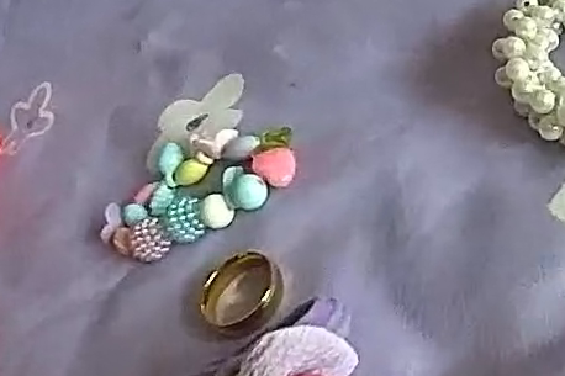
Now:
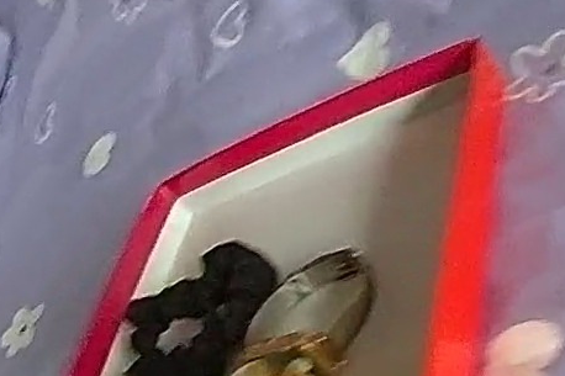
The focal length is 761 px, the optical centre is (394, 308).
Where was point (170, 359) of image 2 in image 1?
out of view
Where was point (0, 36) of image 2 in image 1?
out of view
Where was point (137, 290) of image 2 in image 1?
out of view
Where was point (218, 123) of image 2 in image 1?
out of view
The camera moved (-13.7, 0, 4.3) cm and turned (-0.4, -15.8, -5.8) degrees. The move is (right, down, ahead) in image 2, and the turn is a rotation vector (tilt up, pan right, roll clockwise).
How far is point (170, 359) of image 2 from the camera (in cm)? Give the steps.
Same point in image 1: out of view, so can't triangulate
Estimated depth ≈ 32.6 cm
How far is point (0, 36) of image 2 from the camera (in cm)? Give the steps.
Same point in image 1: out of view, so can't triangulate
Estimated depth ≈ 69.7 cm
